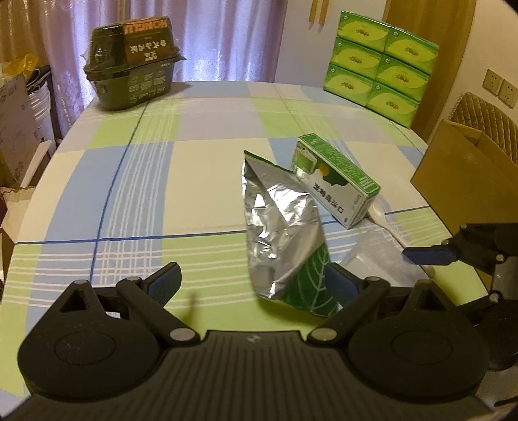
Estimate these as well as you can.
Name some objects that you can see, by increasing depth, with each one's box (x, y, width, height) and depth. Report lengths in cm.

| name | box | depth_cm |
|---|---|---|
| clear plastic bag | [340, 230, 88, 57] | 23.4 |
| green and white box | [291, 134, 89, 95] | 24.7 |
| white spoon | [368, 198, 67, 80] | 27.7 |
| black food container | [84, 17, 100, 93] | 32.3 |
| green and white box | [385, 28, 54, 46] | 38.3 |
| green and white box | [337, 11, 54, 41] | 43.0 |
| green tissue pack | [375, 55, 54, 46] | 45.6 |
| green and white box | [331, 38, 51, 41] | 49.5 |
| green and white box | [366, 83, 53, 45] | 50.8 |
| green and white box | [323, 64, 52, 42] | 53.9 |
| purple curtain | [41, 0, 246, 135] | 110.3 |

